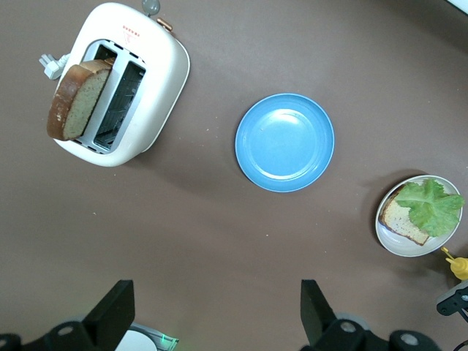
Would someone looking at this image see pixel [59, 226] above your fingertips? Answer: yes
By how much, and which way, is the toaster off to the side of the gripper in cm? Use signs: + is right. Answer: -11.8
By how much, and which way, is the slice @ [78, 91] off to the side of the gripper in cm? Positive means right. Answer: -17.1
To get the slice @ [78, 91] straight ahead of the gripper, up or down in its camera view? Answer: up
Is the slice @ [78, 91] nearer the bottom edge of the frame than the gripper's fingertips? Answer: no
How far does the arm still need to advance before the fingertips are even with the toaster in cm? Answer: 23.9
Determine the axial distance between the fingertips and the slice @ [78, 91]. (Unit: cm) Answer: 17.2
